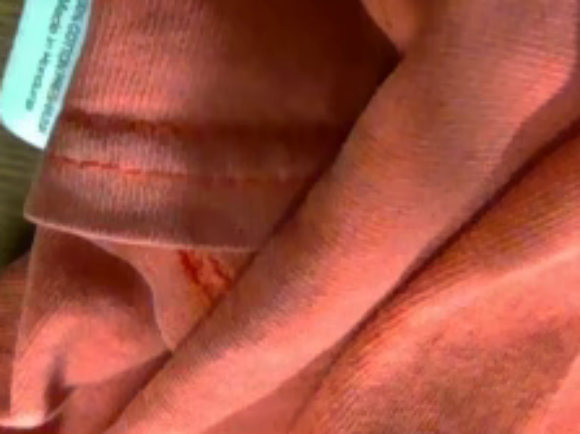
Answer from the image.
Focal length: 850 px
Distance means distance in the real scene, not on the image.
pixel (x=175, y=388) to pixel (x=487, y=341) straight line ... 0.044 metres
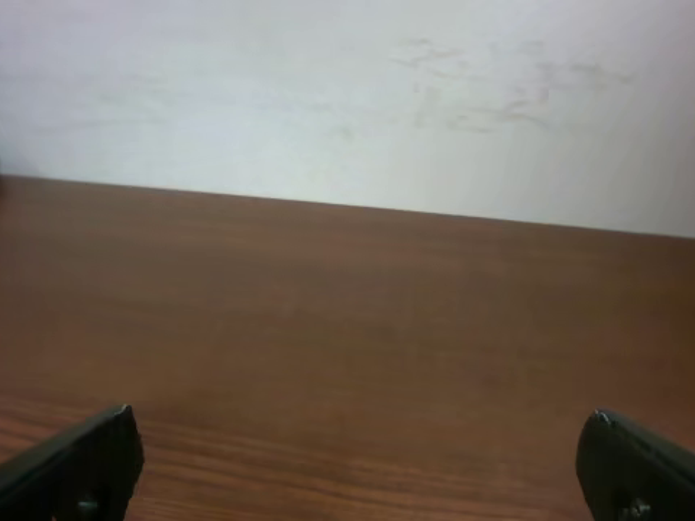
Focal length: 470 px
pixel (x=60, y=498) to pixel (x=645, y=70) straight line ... 0.643 metres
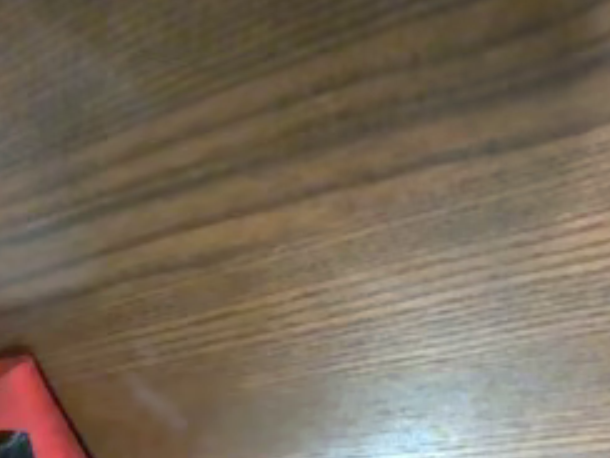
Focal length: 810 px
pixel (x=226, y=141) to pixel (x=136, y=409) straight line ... 0.101 metres
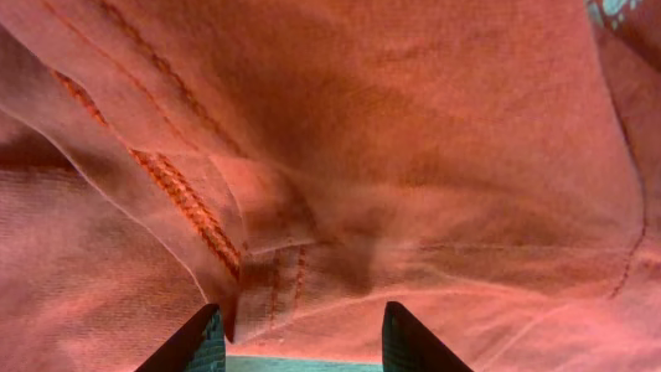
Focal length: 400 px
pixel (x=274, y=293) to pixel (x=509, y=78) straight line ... 0.086 metres
